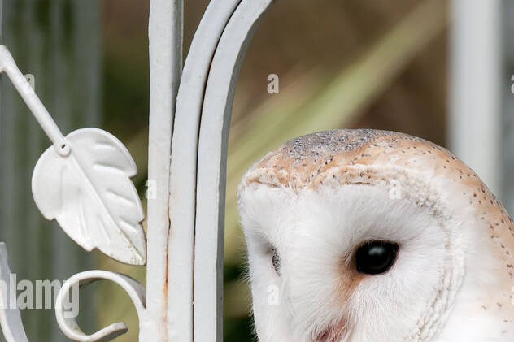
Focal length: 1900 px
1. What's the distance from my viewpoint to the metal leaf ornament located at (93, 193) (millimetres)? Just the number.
734
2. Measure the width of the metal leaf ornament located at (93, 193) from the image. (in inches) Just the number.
1.5
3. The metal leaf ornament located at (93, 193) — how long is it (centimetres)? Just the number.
5.6
